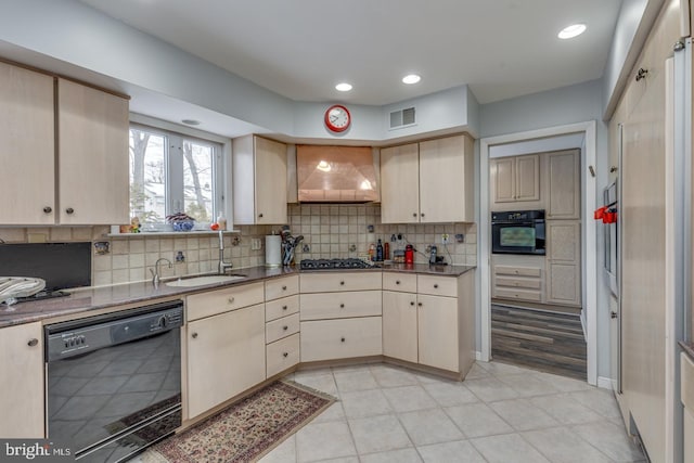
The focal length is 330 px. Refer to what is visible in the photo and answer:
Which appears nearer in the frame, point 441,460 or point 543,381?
point 441,460

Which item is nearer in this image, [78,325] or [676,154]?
[676,154]

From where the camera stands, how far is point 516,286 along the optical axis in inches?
199

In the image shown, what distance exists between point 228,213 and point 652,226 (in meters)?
2.93

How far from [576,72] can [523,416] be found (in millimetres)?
2529

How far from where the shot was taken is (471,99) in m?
2.80

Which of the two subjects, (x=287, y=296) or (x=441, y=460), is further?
(x=287, y=296)

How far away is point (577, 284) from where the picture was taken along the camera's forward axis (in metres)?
4.58

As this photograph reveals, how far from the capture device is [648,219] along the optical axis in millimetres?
1303

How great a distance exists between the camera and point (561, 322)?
14.0ft

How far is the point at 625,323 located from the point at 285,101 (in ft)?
9.43

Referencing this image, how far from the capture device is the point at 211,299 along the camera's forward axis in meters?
2.20

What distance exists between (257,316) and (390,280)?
1.21 metres

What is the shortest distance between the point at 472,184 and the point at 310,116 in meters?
1.64

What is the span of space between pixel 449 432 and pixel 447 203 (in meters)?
1.80

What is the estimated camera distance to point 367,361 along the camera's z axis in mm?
3080

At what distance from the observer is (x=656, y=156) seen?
1.21 m

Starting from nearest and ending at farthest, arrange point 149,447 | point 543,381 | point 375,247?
point 149,447 < point 543,381 < point 375,247

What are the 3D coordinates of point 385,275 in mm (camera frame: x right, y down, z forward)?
(357, 412, 3027)

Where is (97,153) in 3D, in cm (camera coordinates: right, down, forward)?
(-144, -45, 188)

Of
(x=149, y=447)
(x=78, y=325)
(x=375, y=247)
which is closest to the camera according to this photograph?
(x=78, y=325)

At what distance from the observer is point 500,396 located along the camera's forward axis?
8.11 ft

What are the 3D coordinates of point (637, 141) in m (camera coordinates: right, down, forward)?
(1.32, -0.41, 1.48)
